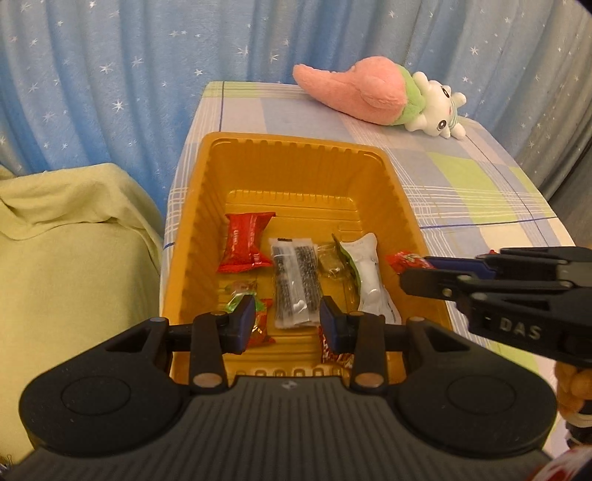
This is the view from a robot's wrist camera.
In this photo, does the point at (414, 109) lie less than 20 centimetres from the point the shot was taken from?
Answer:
no
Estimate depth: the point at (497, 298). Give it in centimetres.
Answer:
roughly 10.6 centimetres
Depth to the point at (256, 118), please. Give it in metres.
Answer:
roughly 0.446 metres
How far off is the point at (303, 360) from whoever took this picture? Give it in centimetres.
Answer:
roughly 21.7 centimetres
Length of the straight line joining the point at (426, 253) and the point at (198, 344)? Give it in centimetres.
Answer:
roughly 21.2 centimetres
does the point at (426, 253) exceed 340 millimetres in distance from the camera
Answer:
no
